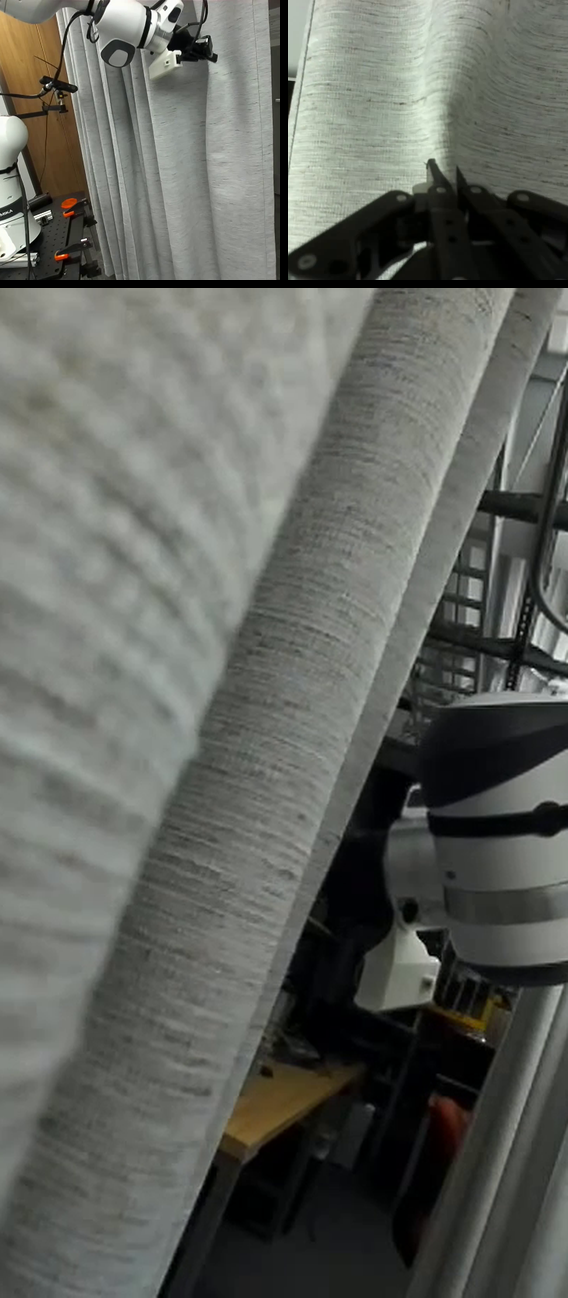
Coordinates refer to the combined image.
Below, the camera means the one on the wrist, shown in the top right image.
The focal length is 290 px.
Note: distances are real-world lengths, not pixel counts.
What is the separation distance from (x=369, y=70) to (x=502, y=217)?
131mm

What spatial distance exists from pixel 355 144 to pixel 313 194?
0.04 metres

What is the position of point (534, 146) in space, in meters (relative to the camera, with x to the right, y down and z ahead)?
(0.066, 0.004, 0.193)

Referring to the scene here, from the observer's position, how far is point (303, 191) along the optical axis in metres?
0.17

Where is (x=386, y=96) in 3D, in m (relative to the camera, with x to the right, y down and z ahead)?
(-0.028, -0.029, 0.189)

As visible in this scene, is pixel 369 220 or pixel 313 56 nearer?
pixel 369 220

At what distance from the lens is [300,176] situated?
173mm

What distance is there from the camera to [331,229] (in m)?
0.10

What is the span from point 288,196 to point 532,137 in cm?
16.1

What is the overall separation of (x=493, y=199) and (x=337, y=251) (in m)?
0.07

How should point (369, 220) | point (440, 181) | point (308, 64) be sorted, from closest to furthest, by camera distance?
point (369, 220)
point (440, 181)
point (308, 64)

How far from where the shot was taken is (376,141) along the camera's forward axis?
18.1 cm

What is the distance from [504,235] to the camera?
0.10 m

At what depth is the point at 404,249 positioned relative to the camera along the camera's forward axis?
122 millimetres

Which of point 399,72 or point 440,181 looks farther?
point 399,72

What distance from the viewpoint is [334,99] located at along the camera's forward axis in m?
0.18

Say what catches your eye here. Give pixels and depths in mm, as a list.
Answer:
- curtain (370, 117): 184 mm

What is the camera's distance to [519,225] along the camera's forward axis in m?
0.10
